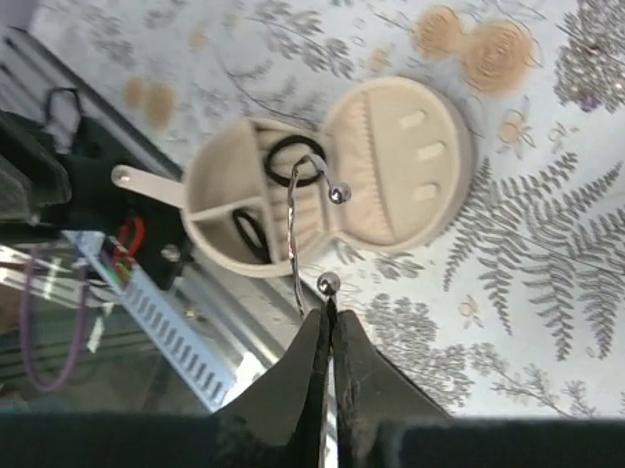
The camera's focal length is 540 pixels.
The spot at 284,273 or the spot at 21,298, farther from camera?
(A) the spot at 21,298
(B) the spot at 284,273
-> (A) the spot at 21,298
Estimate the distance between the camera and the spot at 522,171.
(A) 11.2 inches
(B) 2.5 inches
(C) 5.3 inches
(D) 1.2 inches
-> (A) 11.2 inches
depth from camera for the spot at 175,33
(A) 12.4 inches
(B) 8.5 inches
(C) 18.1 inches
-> (C) 18.1 inches
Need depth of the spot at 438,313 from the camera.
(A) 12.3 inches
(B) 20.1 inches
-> (A) 12.3 inches
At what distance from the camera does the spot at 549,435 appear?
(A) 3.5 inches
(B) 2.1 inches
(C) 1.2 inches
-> (C) 1.2 inches
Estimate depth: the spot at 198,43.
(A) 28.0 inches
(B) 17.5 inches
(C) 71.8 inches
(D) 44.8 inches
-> (B) 17.5 inches
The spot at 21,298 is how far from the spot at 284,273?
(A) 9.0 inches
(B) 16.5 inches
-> (B) 16.5 inches
